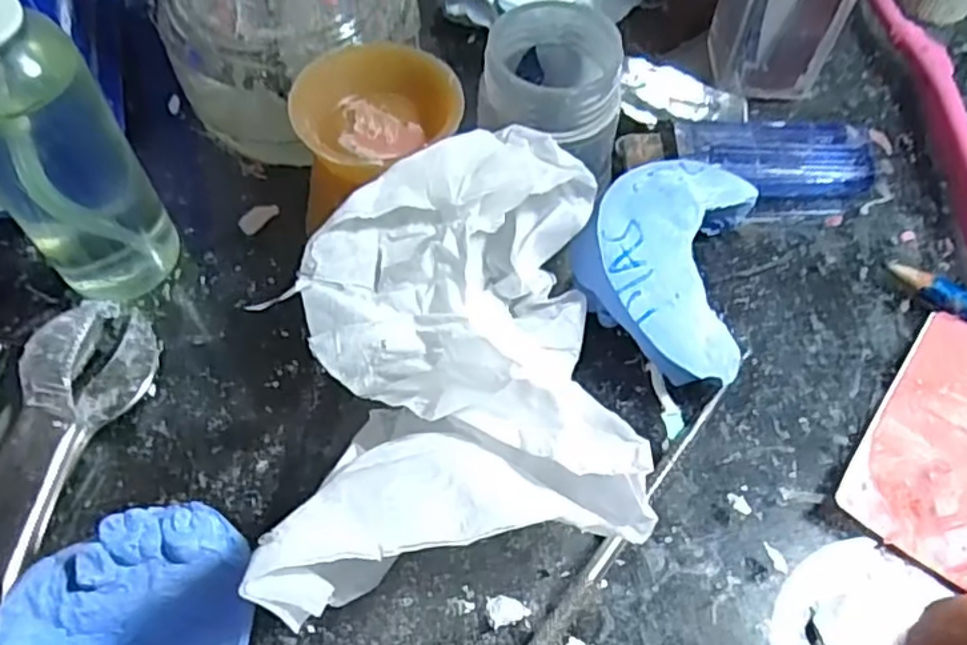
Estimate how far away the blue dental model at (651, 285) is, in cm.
21.2
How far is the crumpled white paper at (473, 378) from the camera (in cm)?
18.2
